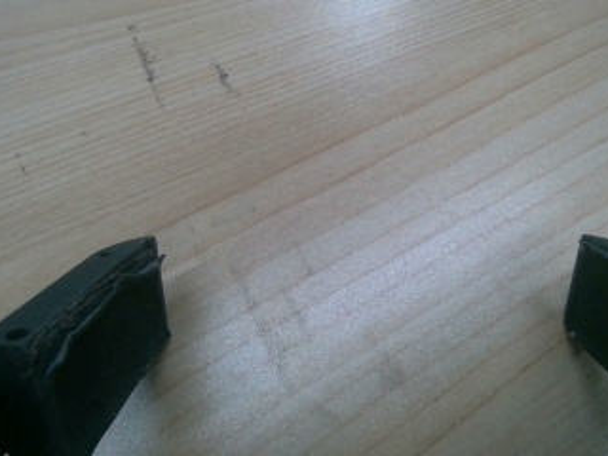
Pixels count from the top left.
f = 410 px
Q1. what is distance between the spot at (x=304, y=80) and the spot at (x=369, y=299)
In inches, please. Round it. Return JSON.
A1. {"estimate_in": 3}

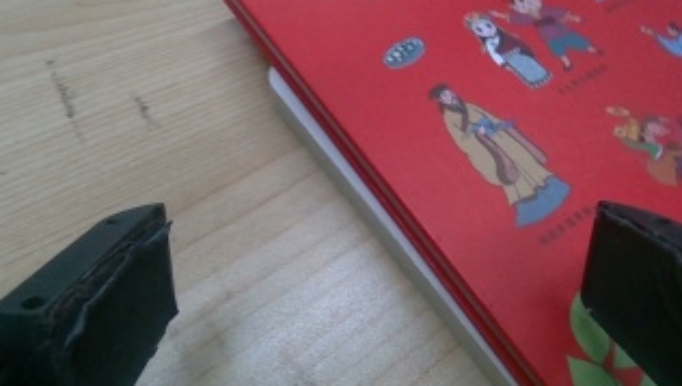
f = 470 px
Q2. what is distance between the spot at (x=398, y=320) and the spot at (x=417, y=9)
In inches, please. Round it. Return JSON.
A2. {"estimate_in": 4}

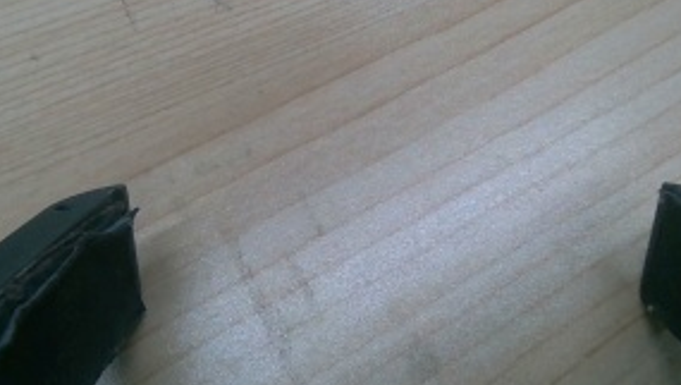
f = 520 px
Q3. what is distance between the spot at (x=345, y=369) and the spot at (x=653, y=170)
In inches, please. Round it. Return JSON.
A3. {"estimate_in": 3}

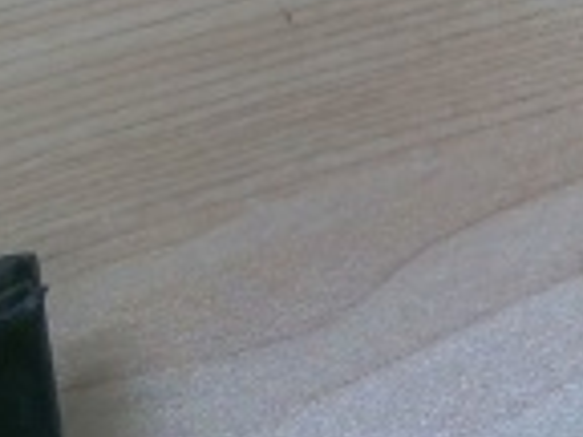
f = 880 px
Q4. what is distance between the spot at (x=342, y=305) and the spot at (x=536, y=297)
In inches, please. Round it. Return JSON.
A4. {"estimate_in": 1}

